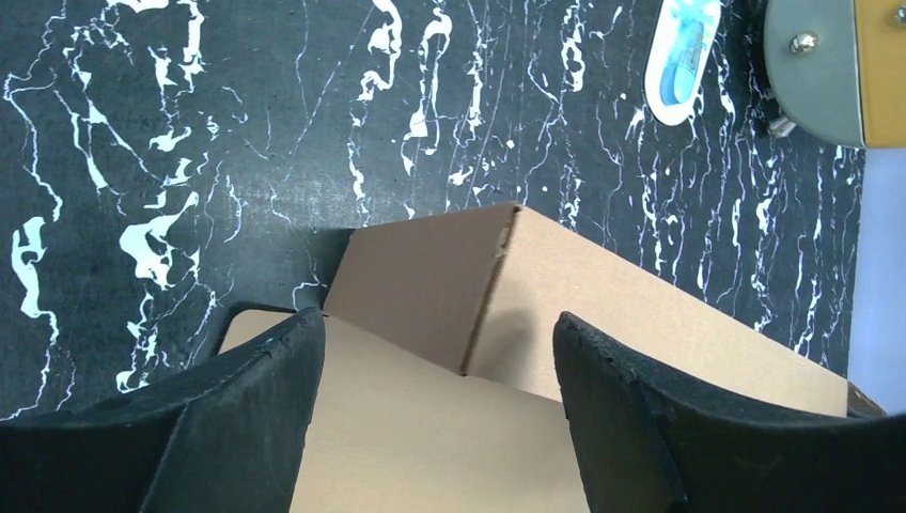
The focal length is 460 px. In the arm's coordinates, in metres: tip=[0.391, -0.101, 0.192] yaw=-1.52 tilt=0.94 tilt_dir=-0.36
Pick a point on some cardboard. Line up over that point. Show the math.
Cardboard: at (428, 440)
Where the gripper would land: (314, 278)
Gap right in the image ≈ 0.084 m
Gap up in the image ≈ -0.126 m
Image right, in the arm's axes = (cos(yaw), sin(yaw)) = (cos(-1.52), sin(-1.52)) = (0.051, -0.999)
Image up, in the arm's axes = (-sin(yaw), cos(yaw)) = (0.999, 0.051)
Move = gap right × image right + gap up × image up = 0.084 × (0.051, -0.999) + (-0.126) × (0.999, 0.051) = (-0.122, -0.090) m
Goal = tip + move = (0.391, -0.101) + (-0.122, -0.090) = (0.269, -0.191) m
Distance to move = √((-0.122)² + (-0.090)²) = 0.152 m
Lined up already (within 0.02 m)? 0.152 ≥ 0.02, so no
